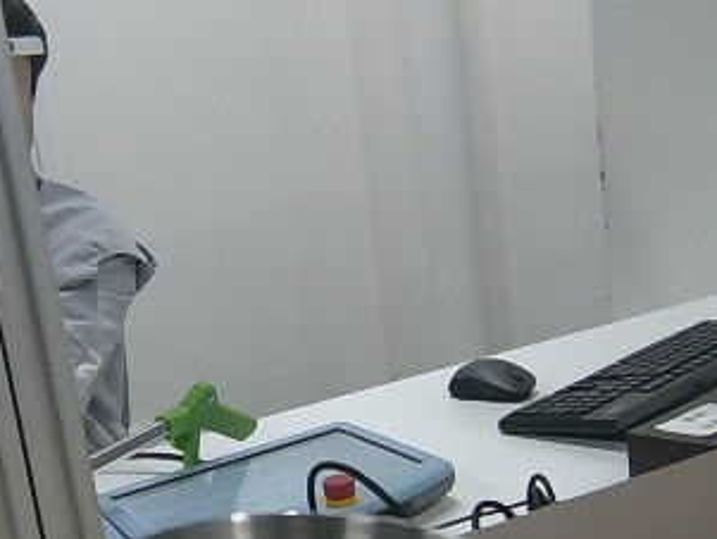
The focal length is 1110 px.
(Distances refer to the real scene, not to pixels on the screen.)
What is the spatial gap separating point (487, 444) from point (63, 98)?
1633 millimetres

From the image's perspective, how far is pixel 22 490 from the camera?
1.676 ft

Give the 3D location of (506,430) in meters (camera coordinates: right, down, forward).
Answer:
(0.156, 0.171, 1.194)

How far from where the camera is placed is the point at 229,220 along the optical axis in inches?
106.62

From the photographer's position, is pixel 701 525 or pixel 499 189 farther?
pixel 499 189

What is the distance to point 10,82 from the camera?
0.501 m

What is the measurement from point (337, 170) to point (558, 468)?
1852 mm

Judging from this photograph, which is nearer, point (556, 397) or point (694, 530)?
point (694, 530)

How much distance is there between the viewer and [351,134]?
9.399 feet

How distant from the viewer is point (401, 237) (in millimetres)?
2829

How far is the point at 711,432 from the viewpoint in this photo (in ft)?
3.019

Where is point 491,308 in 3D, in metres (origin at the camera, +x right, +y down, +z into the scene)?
(0.312, 0.096, 2.687)

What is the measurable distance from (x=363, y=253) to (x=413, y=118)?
1.359 ft

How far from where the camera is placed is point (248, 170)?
107.26 inches

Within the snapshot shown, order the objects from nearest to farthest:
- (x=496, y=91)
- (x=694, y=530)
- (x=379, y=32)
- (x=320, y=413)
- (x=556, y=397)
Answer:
(x=694, y=530), (x=556, y=397), (x=320, y=413), (x=496, y=91), (x=379, y=32)

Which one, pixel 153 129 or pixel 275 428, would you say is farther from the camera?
pixel 153 129

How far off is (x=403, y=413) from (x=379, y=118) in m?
1.603

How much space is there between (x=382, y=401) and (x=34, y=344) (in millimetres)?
887

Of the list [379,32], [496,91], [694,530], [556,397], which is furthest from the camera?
[379,32]

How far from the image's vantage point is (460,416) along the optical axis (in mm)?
1277

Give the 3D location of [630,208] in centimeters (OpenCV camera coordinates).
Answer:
(55.6, -12.0, 241.7)

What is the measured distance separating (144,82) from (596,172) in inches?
40.24

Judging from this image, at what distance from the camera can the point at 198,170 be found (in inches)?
104.62
